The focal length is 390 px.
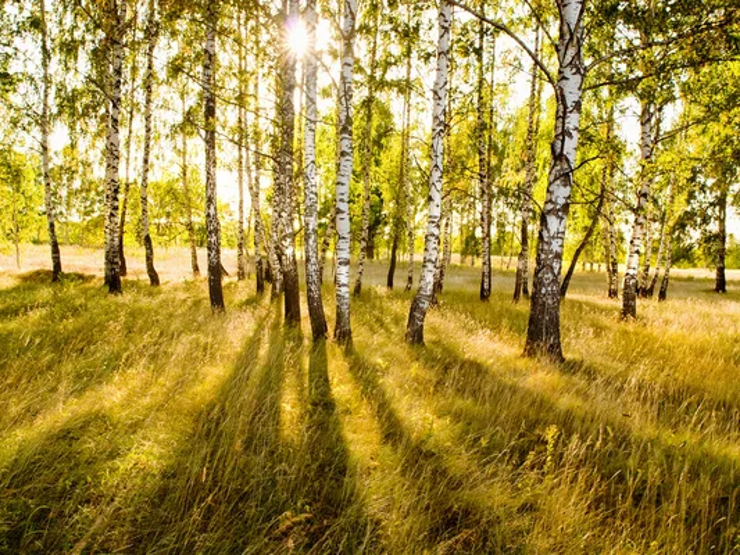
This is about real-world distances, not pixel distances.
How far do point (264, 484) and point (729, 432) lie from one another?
5.10 meters

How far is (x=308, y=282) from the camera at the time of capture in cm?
786

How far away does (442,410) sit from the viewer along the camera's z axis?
14.6 ft

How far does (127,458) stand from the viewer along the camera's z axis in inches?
118

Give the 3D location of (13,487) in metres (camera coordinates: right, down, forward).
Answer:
(-2.33, 1.38, 2.64)

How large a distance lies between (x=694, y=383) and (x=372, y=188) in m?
31.7

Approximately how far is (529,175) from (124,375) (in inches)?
574

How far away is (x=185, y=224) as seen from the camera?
776 inches

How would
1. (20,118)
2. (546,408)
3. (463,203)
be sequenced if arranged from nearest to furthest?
(546,408), (20,118), (463,203)

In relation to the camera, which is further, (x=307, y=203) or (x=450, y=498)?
(x=307, y=203)

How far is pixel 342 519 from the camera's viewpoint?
258 centimetres

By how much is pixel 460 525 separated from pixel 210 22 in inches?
407

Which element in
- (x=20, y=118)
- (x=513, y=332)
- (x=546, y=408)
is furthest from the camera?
(x=20, y=118)

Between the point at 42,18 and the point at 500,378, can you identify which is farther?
the point at 42,18

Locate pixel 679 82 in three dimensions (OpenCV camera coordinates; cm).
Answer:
(662, -417, 827)

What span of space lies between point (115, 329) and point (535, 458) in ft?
22.0

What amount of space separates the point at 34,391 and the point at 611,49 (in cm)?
1119

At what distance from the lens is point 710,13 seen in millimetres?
5954

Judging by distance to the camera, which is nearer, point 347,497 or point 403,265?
point 347,497

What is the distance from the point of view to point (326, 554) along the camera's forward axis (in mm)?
2321

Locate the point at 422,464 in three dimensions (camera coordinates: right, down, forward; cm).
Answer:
(45, 157, 330)

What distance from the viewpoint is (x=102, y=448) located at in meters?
3.11

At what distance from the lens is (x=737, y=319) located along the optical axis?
11.8 metres
